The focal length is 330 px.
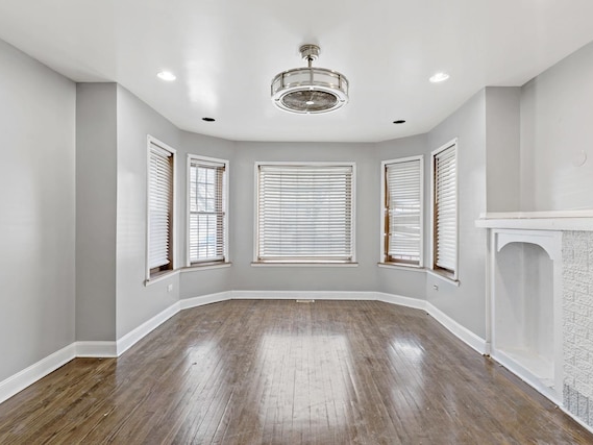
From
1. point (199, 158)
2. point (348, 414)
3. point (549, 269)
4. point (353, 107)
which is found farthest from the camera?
point (199, 158)

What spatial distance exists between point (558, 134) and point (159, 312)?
181 inches

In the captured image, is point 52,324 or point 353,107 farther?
point 353,107

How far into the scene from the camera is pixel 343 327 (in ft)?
13.3

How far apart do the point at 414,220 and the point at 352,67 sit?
9.37 feet

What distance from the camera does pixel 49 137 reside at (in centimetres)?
296

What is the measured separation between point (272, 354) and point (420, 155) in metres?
3.47

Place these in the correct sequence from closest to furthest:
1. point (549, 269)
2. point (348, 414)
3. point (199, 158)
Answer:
point (348, 414), point (549, 269), point (199, 158)

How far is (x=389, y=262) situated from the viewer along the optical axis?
5.32 meters

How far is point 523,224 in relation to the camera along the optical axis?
267 cm

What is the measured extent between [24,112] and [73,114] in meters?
0.56

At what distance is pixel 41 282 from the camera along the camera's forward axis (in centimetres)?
288

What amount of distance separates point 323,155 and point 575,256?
148 inches

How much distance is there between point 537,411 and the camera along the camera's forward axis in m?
2.27

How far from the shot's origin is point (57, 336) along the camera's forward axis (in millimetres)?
3056

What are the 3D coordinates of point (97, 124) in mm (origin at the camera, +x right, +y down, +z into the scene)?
(-1906, -940, 3261)

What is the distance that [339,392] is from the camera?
100 inches

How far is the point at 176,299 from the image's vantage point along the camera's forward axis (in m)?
4.76

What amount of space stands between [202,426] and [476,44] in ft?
10.7

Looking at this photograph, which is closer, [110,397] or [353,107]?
[110,397]

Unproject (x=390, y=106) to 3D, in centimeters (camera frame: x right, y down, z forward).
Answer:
(106, -131, 374)

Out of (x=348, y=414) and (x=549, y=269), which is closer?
(x=348, y=414)

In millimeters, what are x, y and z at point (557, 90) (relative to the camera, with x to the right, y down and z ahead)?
(2187, -1110, 2743)
